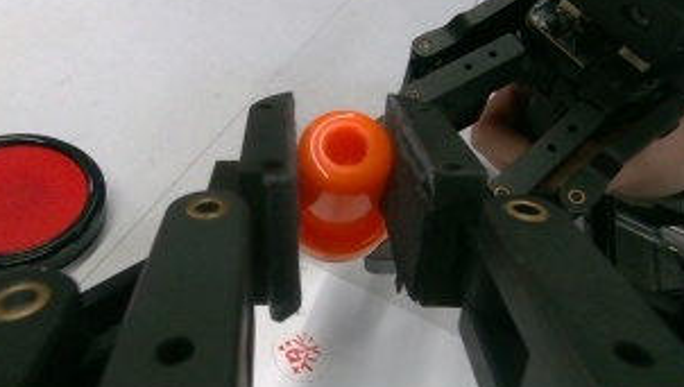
[request] Estimate depth: pixel (x=204, y=123). Tell me briefly.
[reply] Maybe 10.1 inches.
[request] What's the distance between pixel (x=204, y=123) and the orange stamp located at (x=345, y=184)? Answer in a sentence.
[reply] They're about 7.0 inches apart.
[request] If you measured straight from pixel (x=291, y=161) to pixel (x=526, y=317) with a ruler, what would you get? Tell me briefly.
[reply] Straight line: 1.7 inches.
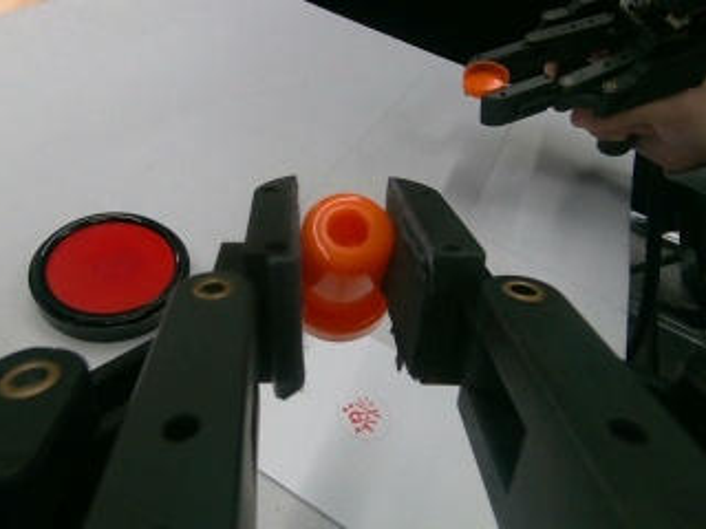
[request] Estimate depth: pixel (x=208, y=285). Tell me briefly.
[reply] Maybe 3.0 inches.
[request] What's the distance between the orange stamp located at (x=345, y=265) and the cap located at (x=482, y=76)? Answer in a sentence.
[reply] They're about 9.6 inches apart.
[request] If you measured straight from pixel (x=442, y=186) to pixel (x=219, y=102) with a ruler, what would you get? Tell me briefly.
[reply] Straight line: 6.7 inches.
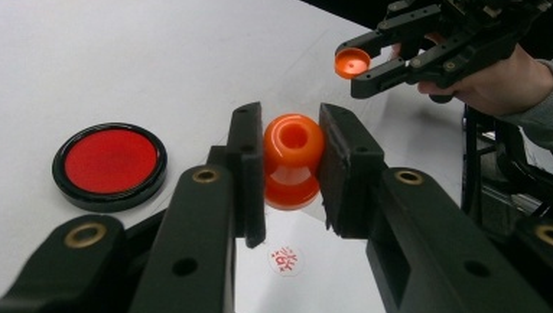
[request] Estimate depth: pixel (x=358, y=163). Tell me briefly.
[reply] Maybe 3.2 inches.
[request] What's the distance between the cap located at (x=353, y=62) and the orange stamp located at (x=292, y=160)? Answer in a sentence.
[reply] They're about 6.5 inches apart.
[request] If you measured straight from pixel (x=416, y=155) to pixel (x=422, y=208) with a ruler, what would you get? Tell me briefly.
[reply] Straight line: 10.0 inches.
